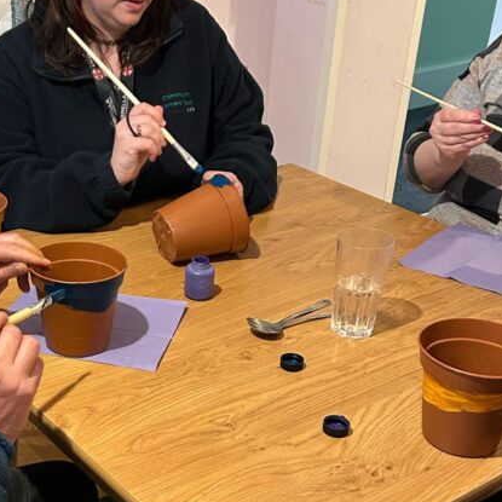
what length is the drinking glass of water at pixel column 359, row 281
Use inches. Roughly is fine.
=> Around 6 inches.
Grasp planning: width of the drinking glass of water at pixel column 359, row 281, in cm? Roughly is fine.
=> Around 6 centimeters.
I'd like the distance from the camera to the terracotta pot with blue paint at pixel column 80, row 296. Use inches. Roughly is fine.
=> Around 59 inches.
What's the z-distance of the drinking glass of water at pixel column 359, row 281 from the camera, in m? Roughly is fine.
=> Around 1.63 meters.
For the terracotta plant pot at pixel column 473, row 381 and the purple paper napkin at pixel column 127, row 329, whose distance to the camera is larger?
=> The purple paper napkin.
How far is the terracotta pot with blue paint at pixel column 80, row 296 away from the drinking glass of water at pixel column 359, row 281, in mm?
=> Around 376 millimeters.
